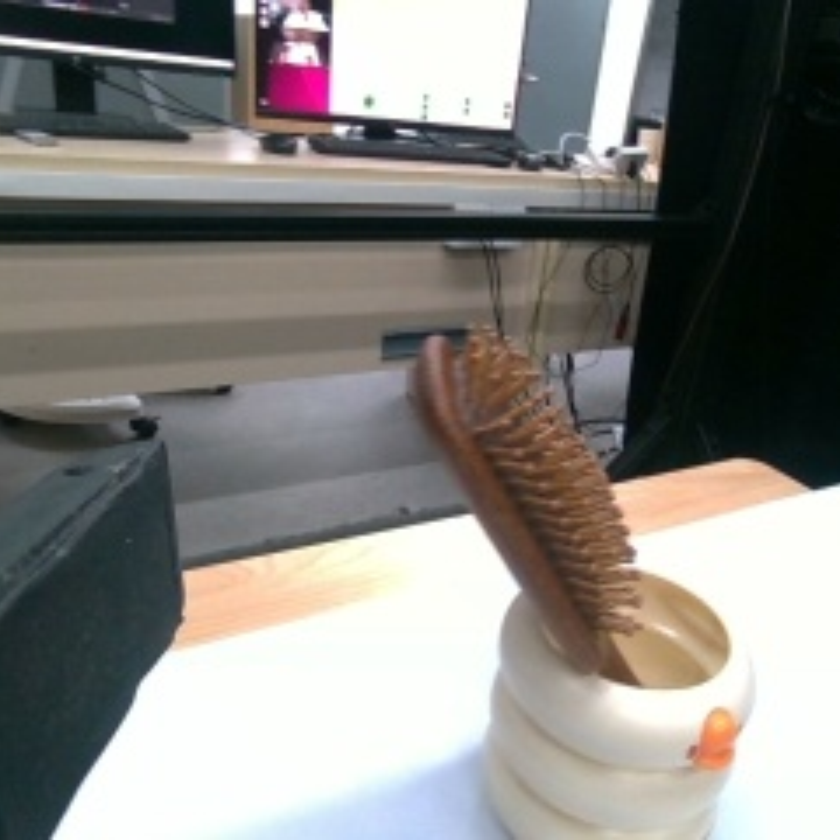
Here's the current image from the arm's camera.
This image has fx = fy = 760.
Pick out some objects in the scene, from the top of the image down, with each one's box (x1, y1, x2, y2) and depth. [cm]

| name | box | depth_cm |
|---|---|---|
| computer monitor | [245, 0, 528, 140] | 167.7 |
| black keyboard | [308, 133, 514, 168] | 156.7 |
| black computer mouse | [259, 133, 301, 154] | 145.9 |
| brown wooden hairbrush | [410, 329, 640, 682] | 24.1 |
| cream ribbed cup | [486, 574, 752, 840] | 28.6 |

